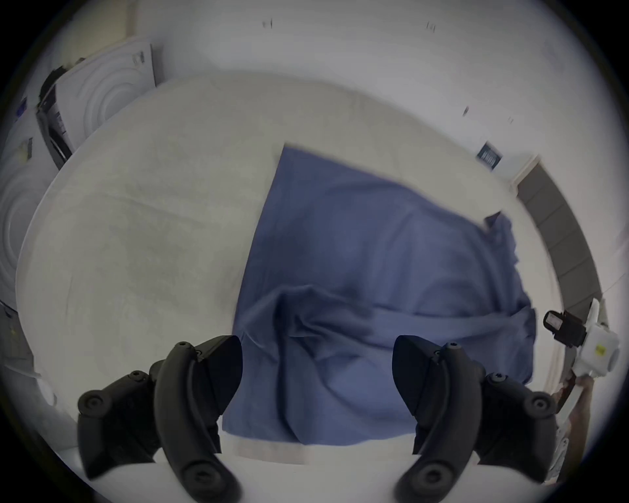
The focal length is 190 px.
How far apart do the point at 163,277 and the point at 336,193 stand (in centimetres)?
22.3

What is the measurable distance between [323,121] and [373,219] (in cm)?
25.7

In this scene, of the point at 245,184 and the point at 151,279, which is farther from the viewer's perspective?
the point at 245,184

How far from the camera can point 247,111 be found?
0.956 feet

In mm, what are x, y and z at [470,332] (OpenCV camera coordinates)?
(235, 121, 199)

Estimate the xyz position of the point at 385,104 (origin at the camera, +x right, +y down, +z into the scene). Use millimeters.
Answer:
(285, -598, 563)

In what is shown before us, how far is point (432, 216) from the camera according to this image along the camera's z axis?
271mm

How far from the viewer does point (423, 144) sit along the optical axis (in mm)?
428

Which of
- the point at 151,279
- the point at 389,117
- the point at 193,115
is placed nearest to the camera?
the point at 151,279

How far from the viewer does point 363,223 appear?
0.732 ft

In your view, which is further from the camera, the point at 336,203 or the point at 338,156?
the point at 338,156

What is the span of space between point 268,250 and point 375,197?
167 mm

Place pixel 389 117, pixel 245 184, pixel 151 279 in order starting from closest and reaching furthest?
pixel 151 279 < pixel 245 184 < pixel 389 117

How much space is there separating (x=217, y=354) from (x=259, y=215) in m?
0.153

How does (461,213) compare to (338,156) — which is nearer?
(338,156)

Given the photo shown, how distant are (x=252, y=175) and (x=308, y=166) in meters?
0.077

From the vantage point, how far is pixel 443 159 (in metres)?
0.423

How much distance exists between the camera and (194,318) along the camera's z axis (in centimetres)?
13.8

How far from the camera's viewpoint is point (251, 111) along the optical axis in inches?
11.59

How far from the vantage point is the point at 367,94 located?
0.586 metres

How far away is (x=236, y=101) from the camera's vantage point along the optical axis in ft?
1.024

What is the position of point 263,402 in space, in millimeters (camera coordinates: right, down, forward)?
(-44, 129, 122)

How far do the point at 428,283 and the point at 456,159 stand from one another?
22.47 inches
